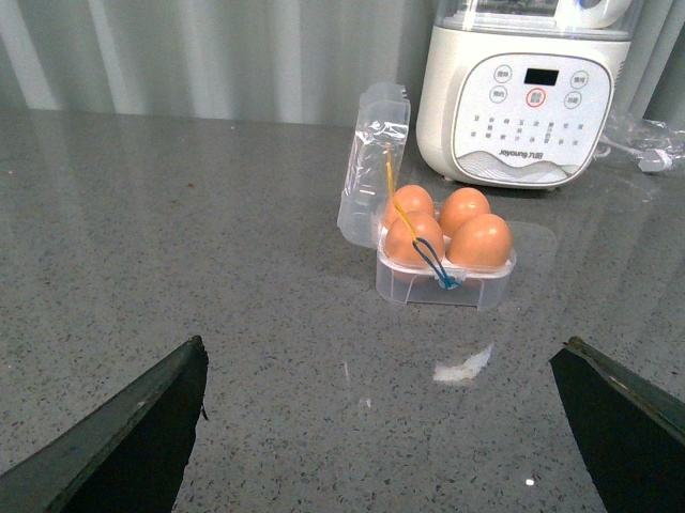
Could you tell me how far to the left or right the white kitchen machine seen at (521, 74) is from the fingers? Right: 16.9 cm
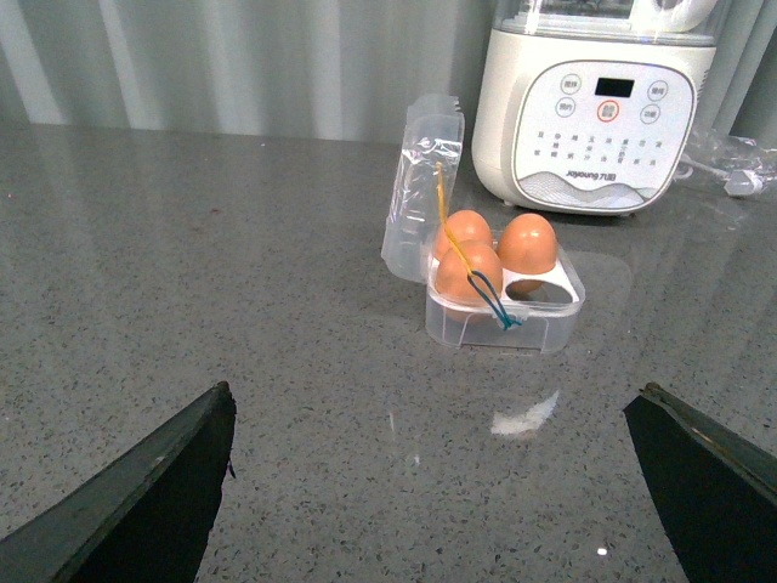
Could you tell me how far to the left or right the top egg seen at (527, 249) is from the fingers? Right: 8.7 cm
